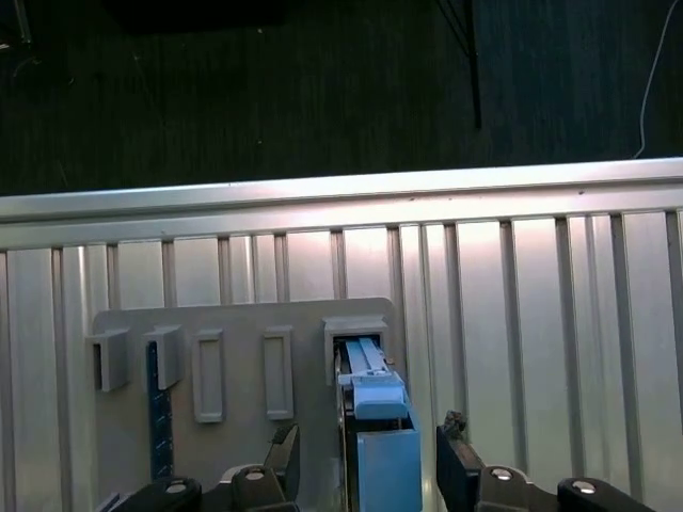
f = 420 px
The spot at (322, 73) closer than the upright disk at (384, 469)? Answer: no
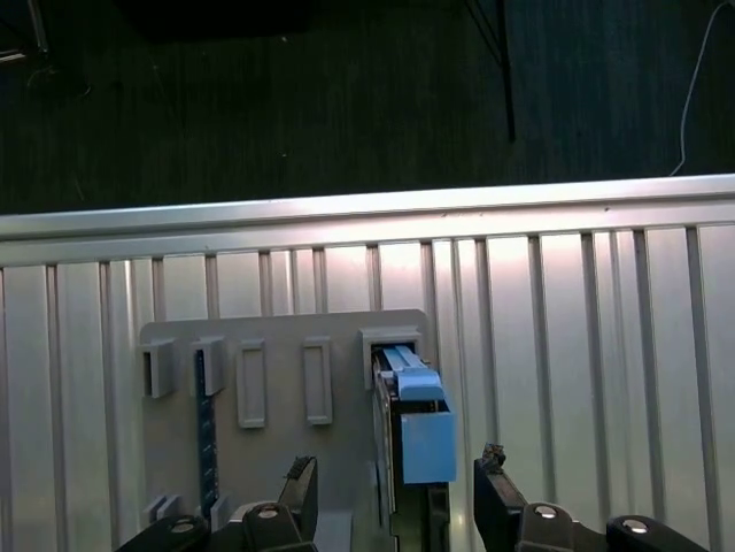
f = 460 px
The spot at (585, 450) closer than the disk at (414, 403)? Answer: no
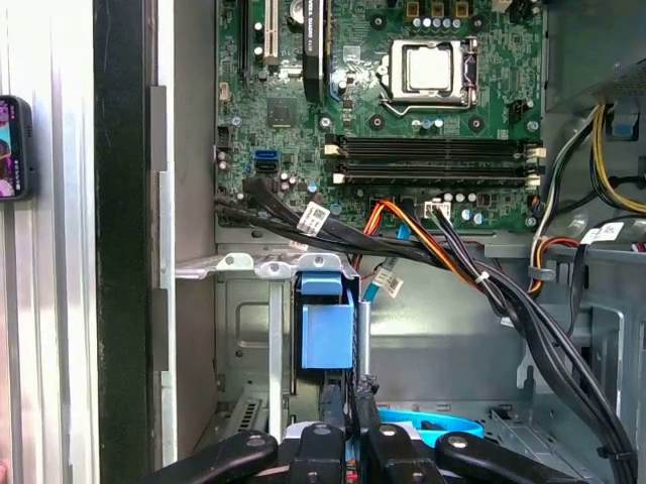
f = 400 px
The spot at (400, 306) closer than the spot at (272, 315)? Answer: no
